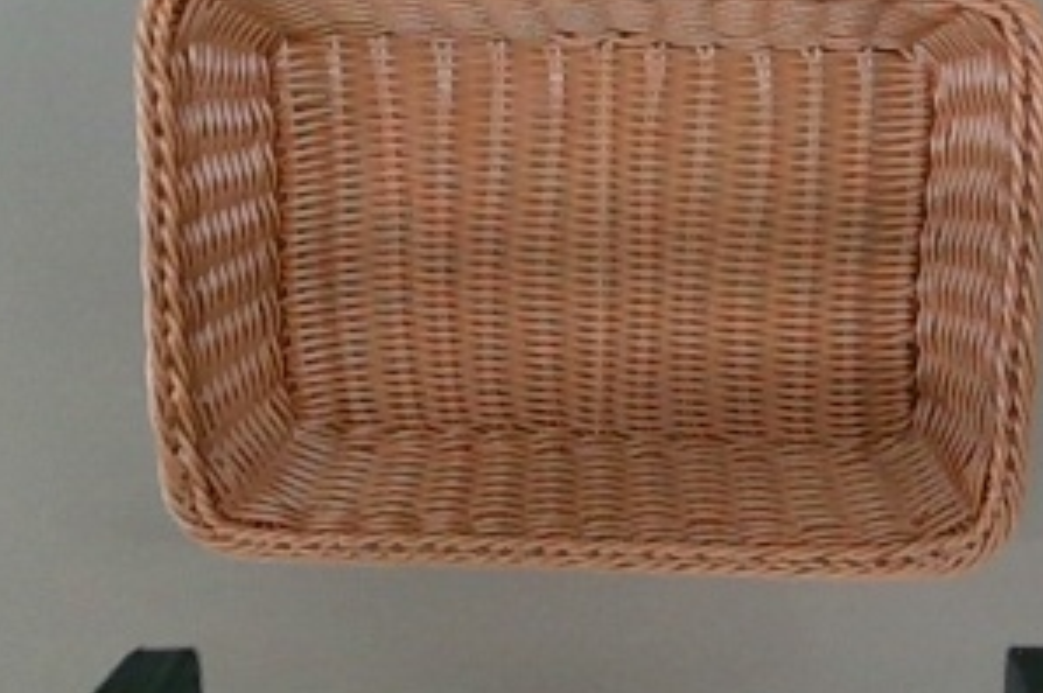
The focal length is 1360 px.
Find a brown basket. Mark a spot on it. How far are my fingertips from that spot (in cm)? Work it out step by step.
Where the fingertips would meet: pixel (608, 678), depth ~ 16.4 cm
Brown basket: pixel (561, 257), depth ~ 57.6 cm
Ahead = object depth - fingertip depth = 57.6 - 16.4 = 41.2 cm
Right of the fingertips ~ -4.5 cm
Down from the fingertips ~ -2.4 cm
Total distance = sqrt(ahead**2 + right**2 + down**2) = sqrt(41.2**2 + (-4.5)**2 + (-2.4)**2) = 41.5 cm
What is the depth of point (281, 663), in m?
0.601
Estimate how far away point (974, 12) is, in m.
0.506
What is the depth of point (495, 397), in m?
0.586
